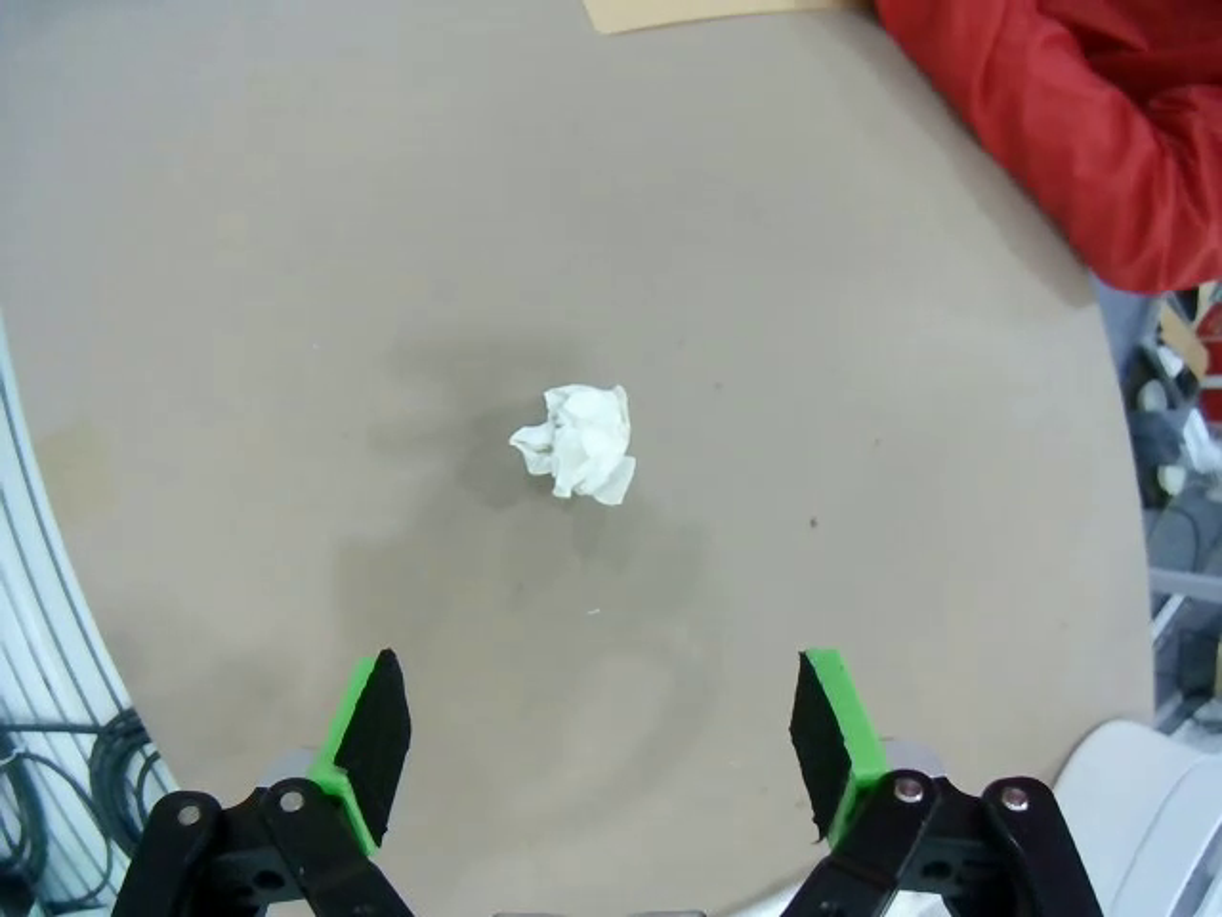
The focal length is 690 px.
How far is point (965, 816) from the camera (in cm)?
8.5
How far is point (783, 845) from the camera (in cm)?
33.6
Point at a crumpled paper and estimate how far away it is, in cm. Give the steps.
Pixel: (573, 440)
Edges: (510, 445), (629, 445)
Span in pixels = 629 - 510 = 119 px
Actual span ~ 5.0 cm
Distance from the camera = focal length * actual span / span in pixels = 690 * 5.0 / 119 = 29.0 cm
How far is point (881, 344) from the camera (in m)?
0.327
